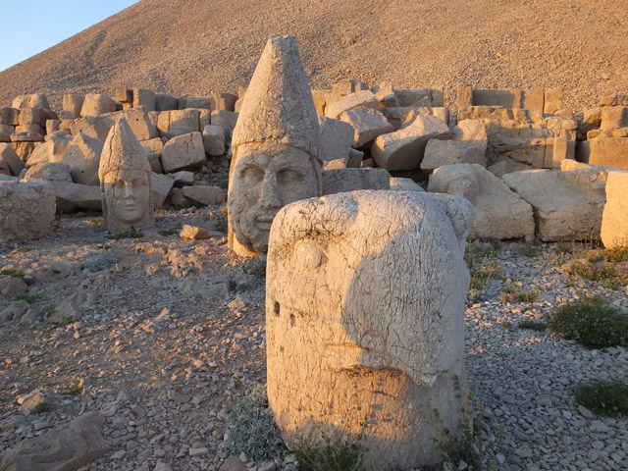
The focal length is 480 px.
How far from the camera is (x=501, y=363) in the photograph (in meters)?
3.54

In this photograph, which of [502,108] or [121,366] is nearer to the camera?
[121,366]

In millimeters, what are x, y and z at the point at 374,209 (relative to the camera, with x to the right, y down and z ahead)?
(264, -114, 2094)

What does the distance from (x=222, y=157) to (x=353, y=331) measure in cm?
1096

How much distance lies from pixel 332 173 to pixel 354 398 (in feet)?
15.0

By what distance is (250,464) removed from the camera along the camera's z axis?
2432 mm

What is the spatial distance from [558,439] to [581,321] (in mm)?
1561

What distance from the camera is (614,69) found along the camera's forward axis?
21062 millimetres

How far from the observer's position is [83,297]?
499 centimetres

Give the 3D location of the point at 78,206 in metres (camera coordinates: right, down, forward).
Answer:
(-4.69, -0.58, 9.57)

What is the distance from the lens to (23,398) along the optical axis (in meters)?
3.19

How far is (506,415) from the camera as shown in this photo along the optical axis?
2871mm

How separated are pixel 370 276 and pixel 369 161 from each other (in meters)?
9.08

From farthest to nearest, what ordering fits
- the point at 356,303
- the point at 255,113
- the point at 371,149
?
the point at 371,149 > the point at 255,113 > the point at 356,303

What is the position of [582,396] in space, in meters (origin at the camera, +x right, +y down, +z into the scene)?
(1.68, 1.01, 3.00)

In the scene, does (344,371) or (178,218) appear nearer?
(344,371)

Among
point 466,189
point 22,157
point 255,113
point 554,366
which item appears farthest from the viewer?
point 22,157

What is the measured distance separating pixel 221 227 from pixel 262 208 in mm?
2589

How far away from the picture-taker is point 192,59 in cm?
2995

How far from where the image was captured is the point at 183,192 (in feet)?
33.8

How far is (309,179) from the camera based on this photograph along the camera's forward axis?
5762 millimetres

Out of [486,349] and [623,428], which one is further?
[486,349]

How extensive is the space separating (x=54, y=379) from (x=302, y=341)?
229cm
